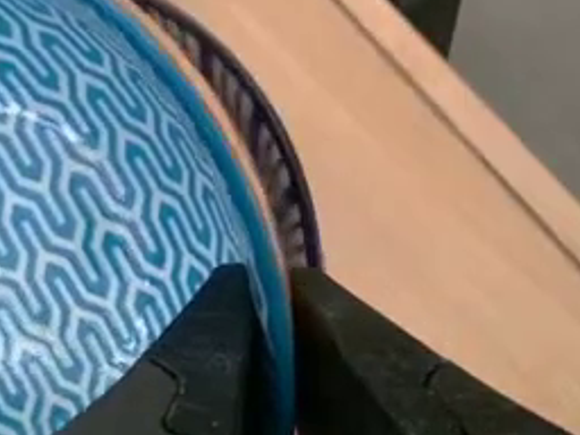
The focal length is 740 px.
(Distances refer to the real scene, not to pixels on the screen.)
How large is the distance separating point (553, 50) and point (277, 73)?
1.08 metres

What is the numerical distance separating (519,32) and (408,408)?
1231mm

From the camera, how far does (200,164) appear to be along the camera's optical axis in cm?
12.3

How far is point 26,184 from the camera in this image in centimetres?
13.5

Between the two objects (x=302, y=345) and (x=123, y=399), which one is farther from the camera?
(x=302, y=345)

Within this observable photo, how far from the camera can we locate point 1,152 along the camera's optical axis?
0.440ft

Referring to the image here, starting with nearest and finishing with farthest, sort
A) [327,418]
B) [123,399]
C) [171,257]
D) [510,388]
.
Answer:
[123,399], [327,418], [171,257], [510,388]

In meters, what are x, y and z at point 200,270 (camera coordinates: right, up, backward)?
(-0.016, -0.009, -0.128)

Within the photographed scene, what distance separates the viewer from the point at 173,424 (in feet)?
0.20

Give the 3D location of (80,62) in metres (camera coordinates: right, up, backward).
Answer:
(-0.037, 0.027, -0.124)

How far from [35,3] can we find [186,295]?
5.7cm

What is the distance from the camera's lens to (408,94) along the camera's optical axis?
21.7 centimetres

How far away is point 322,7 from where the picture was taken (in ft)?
0.74

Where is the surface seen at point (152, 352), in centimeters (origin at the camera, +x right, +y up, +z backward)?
(-1.4, -1.4, -7.6)

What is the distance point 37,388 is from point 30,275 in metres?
0.02

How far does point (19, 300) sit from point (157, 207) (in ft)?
0.11

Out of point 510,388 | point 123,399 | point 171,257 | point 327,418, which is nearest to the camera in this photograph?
point 123,399

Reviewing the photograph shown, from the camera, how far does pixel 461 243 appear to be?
0.20m

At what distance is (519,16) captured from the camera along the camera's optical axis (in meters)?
1.21

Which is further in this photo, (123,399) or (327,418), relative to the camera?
(327,418)

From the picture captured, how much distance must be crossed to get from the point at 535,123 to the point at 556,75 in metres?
0.09

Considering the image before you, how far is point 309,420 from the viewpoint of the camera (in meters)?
0.10

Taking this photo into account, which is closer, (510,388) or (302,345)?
(302,345)
